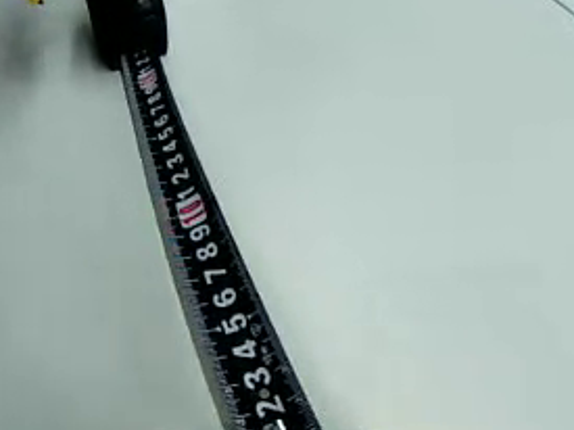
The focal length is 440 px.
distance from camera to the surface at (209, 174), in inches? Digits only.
7.7
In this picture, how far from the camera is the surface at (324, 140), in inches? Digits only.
8.1
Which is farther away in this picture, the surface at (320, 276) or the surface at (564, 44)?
surface at (564, 44)
